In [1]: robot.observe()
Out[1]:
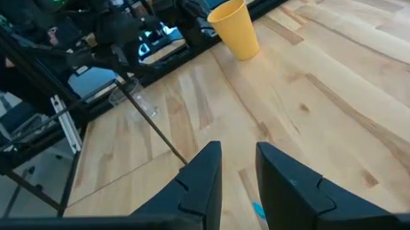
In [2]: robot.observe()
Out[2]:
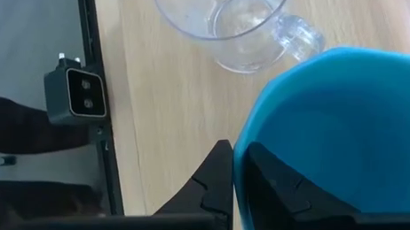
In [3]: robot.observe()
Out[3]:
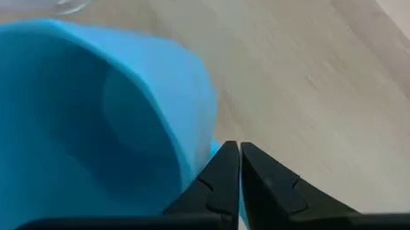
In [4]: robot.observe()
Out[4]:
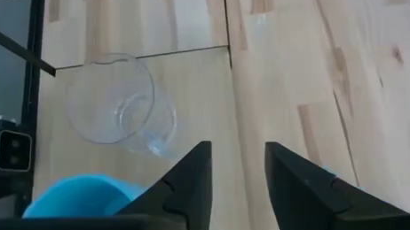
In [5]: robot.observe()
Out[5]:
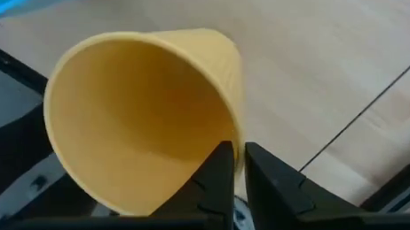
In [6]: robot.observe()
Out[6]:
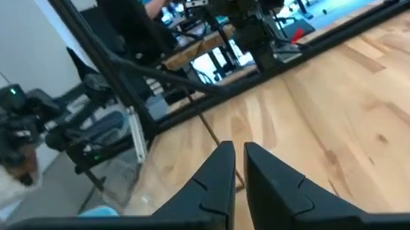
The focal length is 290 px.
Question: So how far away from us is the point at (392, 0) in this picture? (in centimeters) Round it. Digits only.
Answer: 66

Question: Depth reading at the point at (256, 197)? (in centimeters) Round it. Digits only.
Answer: 9

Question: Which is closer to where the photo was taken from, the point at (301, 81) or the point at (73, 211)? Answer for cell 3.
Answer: point at (73, 211)

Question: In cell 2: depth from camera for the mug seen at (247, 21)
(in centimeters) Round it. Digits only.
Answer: 21

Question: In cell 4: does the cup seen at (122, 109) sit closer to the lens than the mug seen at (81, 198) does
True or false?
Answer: false

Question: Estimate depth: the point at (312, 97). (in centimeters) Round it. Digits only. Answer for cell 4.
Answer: 33

